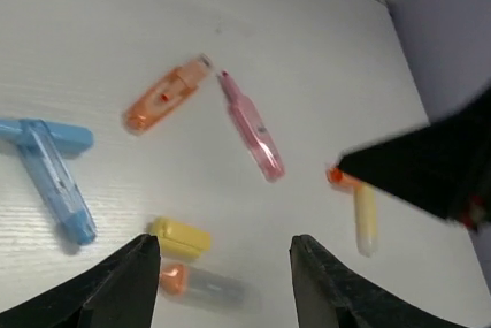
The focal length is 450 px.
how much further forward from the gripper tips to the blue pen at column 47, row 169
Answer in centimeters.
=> 10.7 centimeters.
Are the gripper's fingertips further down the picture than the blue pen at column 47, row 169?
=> Yes.
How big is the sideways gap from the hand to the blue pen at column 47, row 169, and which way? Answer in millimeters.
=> Left 115 millimeters.
